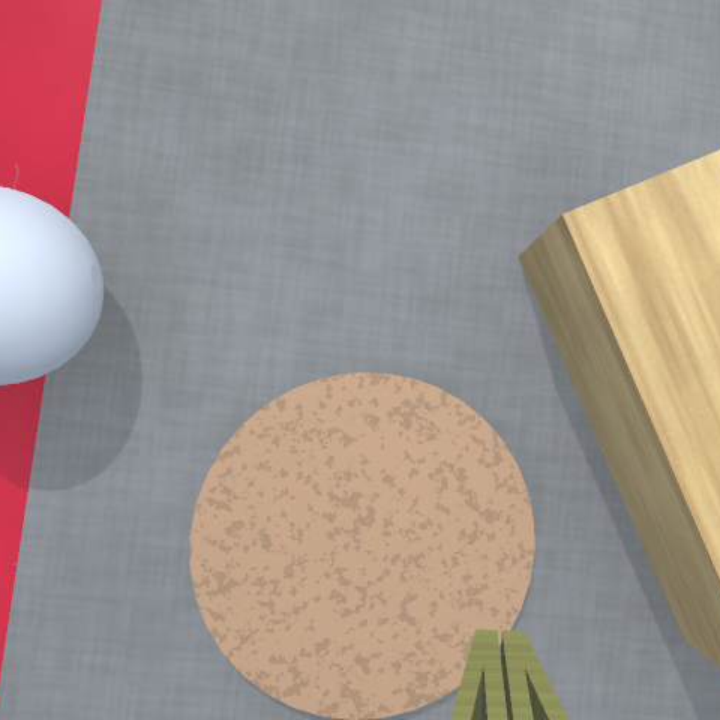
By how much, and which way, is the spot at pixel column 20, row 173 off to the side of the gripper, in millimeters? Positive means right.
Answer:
-131
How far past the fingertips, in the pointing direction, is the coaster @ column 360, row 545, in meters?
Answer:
0.071
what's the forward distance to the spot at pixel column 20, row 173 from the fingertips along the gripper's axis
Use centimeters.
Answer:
8.6
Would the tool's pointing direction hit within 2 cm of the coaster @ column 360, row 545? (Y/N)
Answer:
N
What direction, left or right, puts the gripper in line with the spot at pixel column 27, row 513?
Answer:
left
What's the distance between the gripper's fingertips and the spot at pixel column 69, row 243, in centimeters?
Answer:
13.5
